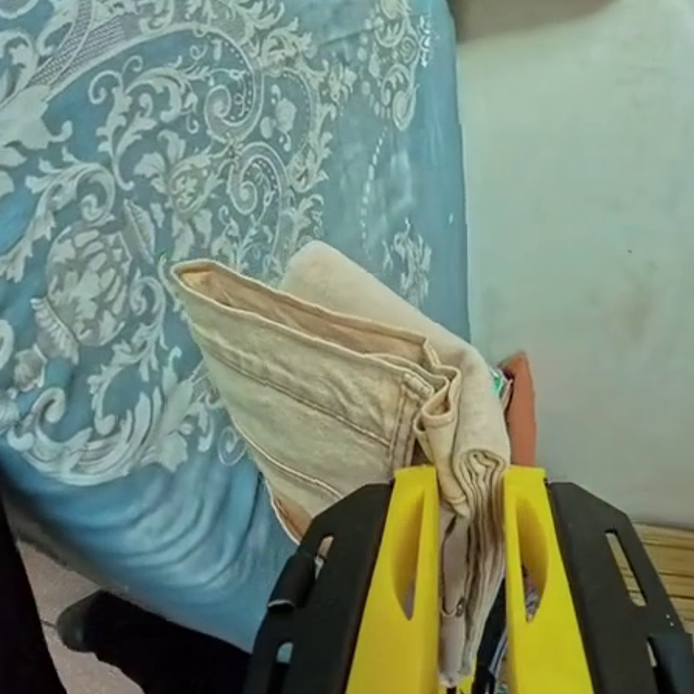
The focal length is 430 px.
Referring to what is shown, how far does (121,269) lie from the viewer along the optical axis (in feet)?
1.30

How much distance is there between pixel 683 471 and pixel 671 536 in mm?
677

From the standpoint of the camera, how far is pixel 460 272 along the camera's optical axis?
145.9 centimetres

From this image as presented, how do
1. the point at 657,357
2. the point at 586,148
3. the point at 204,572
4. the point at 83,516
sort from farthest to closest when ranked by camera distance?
1. the point at 657,357
2. the point at 586,148
3. the point at 204,572
4. the point at 83,516

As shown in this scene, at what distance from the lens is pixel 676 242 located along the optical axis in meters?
1.20

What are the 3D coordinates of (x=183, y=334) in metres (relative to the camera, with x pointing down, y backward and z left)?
(-0.021, -0.475, 0.176)

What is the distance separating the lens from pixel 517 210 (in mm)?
1431

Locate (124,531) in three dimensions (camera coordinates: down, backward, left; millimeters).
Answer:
(163, -392, 233)

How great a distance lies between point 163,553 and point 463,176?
4.487 ft

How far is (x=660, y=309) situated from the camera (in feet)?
4.42

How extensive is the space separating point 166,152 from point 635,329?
1624 millimetres

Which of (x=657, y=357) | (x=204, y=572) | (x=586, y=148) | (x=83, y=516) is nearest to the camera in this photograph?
(x=83, y=516)

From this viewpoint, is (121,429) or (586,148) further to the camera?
(586,148)

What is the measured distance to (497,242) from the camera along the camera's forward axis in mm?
1532

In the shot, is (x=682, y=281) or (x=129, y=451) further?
(x=682, y=281)

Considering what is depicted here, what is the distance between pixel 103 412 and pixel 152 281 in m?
0.13

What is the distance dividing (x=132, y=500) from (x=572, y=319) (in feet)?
5.26

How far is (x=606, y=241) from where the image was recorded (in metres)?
1.33

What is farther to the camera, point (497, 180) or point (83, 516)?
point (497, 180)

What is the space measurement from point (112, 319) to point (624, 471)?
91.15 inches

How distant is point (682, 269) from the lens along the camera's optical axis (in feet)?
4.04

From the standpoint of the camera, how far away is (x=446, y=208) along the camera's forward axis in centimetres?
126.4

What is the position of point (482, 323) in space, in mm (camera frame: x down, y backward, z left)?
(-111, -1762, -546)
